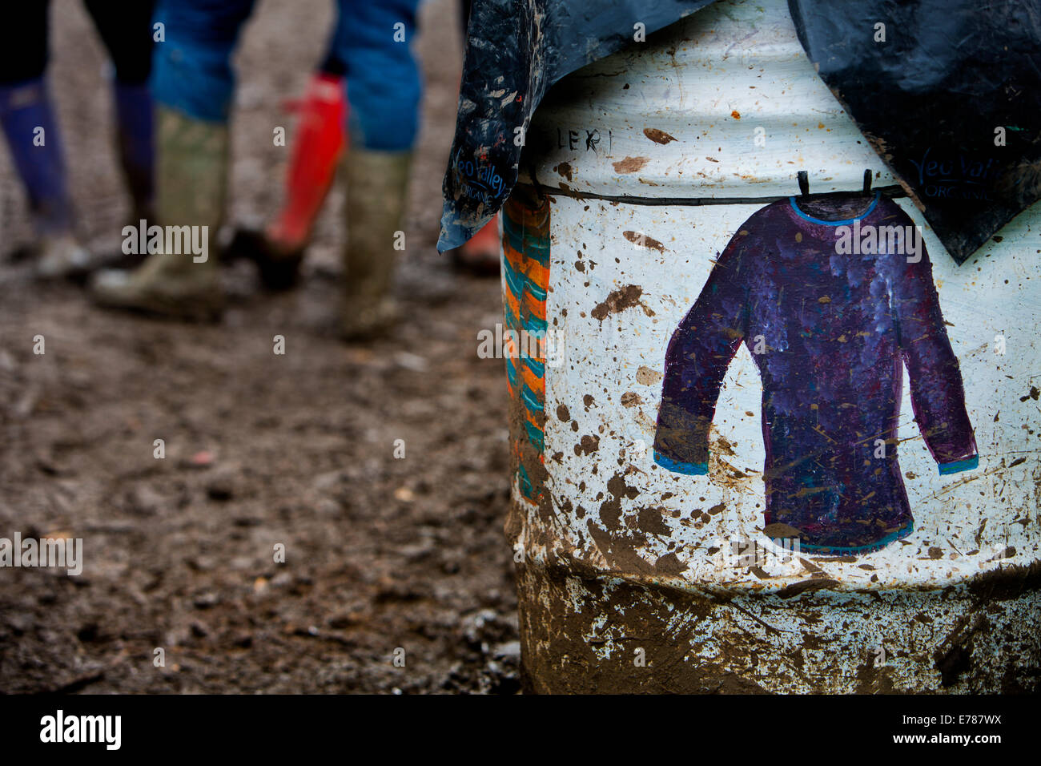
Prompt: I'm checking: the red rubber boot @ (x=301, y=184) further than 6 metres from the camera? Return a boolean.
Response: false

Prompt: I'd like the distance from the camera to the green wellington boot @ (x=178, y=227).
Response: 2.54 metres

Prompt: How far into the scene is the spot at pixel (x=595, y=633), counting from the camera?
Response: 1.56 metres

